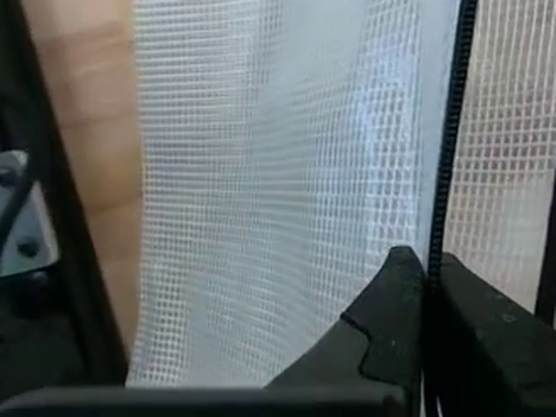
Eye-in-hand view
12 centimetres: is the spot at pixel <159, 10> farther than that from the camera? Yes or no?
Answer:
Yes
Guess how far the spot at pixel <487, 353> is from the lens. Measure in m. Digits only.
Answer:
0.064
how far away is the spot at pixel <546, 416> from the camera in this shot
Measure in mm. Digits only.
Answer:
48
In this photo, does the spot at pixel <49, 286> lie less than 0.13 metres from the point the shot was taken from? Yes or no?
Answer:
No
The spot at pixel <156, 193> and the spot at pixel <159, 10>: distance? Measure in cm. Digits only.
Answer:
7.9
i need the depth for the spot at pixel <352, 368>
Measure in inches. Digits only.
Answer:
2.4
